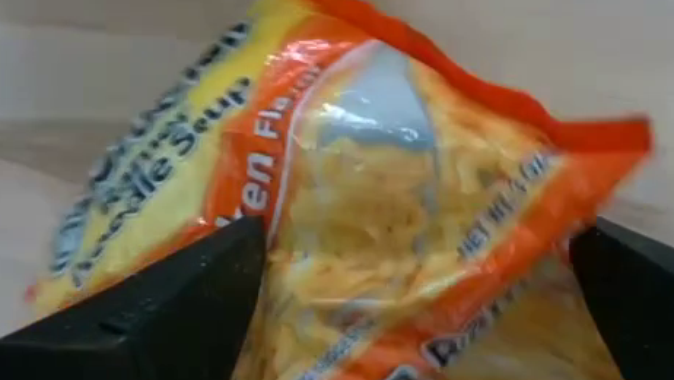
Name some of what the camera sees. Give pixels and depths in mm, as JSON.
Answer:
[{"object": "orange-red noodle packet", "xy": [356, 177], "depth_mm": 98}]

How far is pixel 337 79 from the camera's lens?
108 mm

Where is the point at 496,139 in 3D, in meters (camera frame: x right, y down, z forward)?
(0.033, -0.010, 0.094)

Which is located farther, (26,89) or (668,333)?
(26,89)

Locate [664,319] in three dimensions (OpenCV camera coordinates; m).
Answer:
(0.055, 0.022, 0.075)

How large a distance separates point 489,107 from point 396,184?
0.027 meters

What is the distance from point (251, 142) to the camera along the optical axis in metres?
0.108

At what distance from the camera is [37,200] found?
0.192 meters

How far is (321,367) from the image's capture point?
0.094m

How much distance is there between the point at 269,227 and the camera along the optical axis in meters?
0.106

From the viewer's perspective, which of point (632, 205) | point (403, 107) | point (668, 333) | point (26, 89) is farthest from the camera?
point (26, 89)

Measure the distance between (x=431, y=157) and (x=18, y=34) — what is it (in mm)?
190

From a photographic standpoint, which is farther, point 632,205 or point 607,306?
point 632,205

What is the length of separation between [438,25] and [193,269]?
0.108 metres

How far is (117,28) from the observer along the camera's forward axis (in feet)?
0.611

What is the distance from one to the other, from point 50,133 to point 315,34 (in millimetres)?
129

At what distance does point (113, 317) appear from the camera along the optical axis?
0.217ft

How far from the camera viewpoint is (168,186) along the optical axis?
11.4 cm
